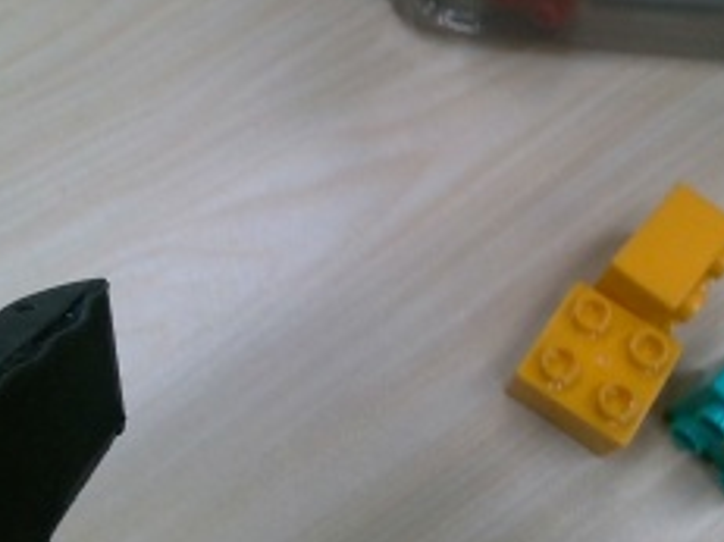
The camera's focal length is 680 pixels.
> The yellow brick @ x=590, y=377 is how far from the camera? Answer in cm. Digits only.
17
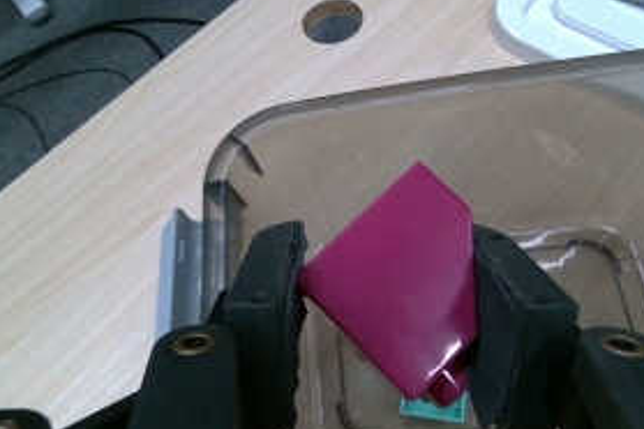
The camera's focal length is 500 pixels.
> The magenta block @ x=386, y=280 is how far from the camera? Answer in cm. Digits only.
10
